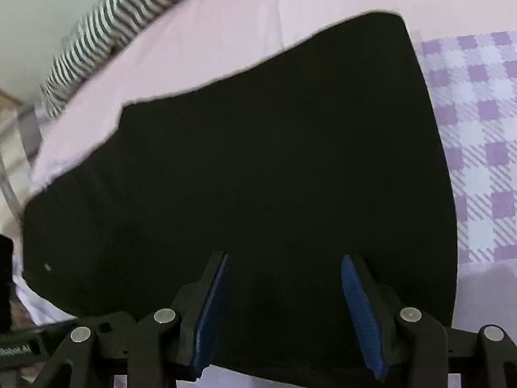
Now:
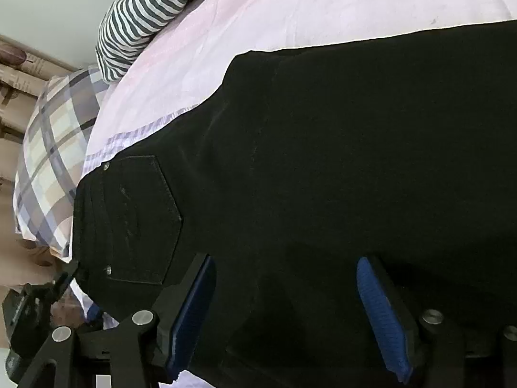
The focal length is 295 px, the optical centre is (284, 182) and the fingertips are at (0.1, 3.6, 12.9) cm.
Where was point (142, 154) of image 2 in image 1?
[71, 180]
